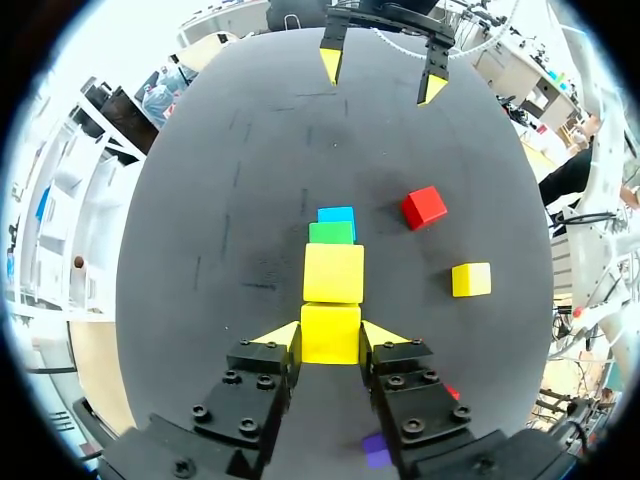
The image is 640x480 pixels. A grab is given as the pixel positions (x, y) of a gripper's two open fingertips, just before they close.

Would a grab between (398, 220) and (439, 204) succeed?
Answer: Yes

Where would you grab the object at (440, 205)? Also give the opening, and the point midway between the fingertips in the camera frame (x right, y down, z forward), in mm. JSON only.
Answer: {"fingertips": [[393, 188], [442, 239]], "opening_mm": 73, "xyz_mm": [91, -32, 199]}

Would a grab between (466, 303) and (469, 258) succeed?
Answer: Yes

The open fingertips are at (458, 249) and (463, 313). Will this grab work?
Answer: Yes

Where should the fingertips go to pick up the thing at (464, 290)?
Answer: [[443, 262], [484, 299]]

